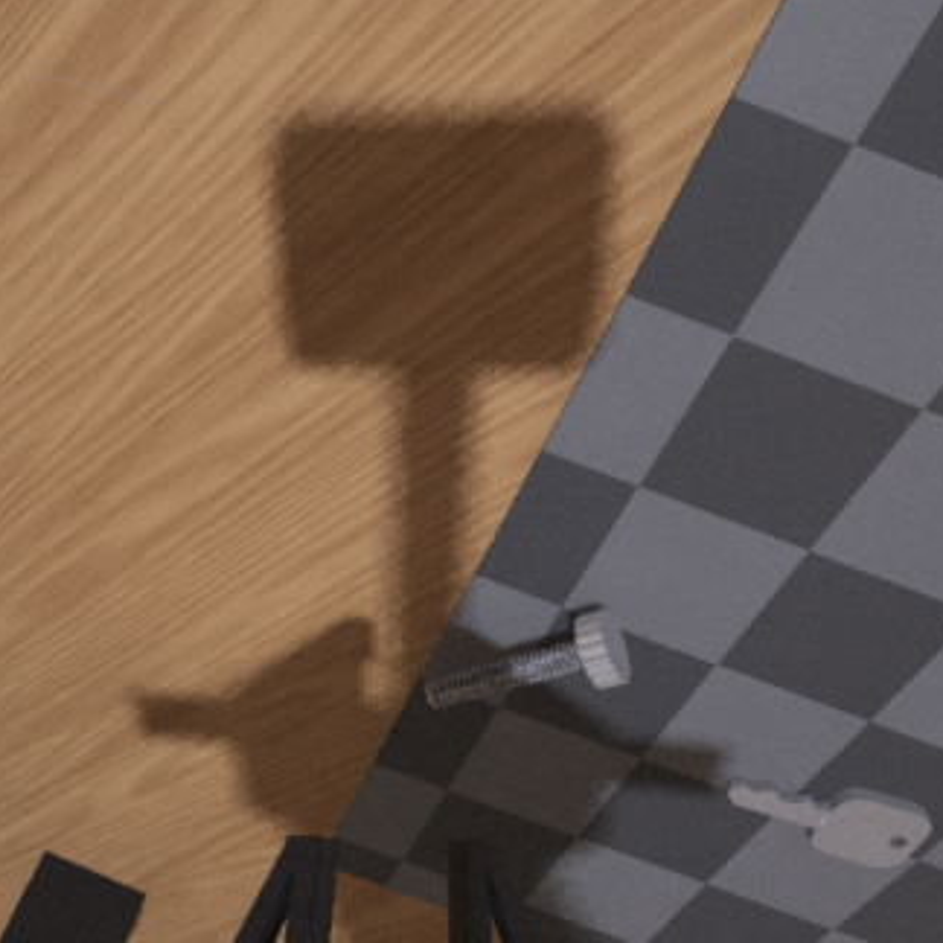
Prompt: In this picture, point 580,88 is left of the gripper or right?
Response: Right

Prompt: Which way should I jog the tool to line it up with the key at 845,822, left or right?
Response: Right

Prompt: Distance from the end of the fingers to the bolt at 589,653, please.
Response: 0.066 m

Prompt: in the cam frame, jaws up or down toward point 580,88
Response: Up

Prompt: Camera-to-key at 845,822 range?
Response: 0.200 m

